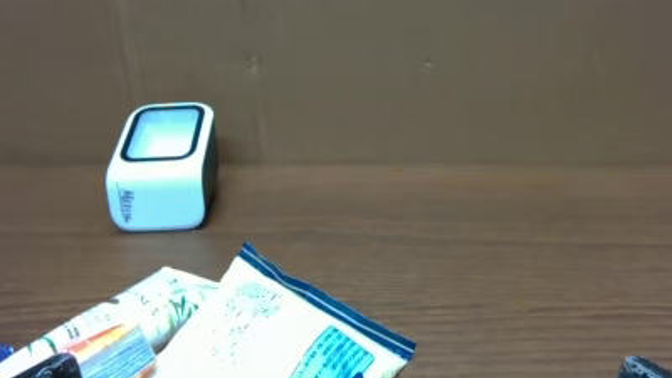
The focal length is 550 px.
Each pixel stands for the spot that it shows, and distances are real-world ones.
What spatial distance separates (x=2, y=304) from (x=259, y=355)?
0.248m

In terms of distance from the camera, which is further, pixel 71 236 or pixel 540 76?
pixel 540 76

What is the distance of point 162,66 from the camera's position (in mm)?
618

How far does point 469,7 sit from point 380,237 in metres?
0.254

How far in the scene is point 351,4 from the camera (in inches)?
22.10

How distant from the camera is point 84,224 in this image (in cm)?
53.9

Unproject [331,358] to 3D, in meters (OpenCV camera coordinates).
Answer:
(-0.002, 0.096, 0.310)

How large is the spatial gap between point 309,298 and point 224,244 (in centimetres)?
16.3

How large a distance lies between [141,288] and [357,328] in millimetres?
150

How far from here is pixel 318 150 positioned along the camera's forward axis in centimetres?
63.8

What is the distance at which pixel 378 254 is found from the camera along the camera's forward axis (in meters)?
0.460

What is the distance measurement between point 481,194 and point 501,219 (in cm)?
5.3

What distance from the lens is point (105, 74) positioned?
2.073 feet

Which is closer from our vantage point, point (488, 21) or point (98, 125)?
point (488, 21)

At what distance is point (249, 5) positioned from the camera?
0.576m

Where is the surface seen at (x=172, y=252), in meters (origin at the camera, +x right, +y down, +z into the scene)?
(-0.144, 0.056, 0.481)

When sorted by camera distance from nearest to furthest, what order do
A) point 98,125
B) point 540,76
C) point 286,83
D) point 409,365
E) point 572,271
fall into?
point 409,365
point 572,271
point 540,76
point 286,83
point 98,125

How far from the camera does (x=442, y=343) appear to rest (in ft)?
1.186

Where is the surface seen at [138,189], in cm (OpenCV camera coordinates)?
(-17.9, 0.0, 49.6)

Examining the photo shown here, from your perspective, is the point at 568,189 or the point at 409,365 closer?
the point at 409,365

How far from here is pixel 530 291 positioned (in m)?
0.404

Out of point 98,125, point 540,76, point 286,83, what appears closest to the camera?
point 540,76

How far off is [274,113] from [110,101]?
0.199 meters
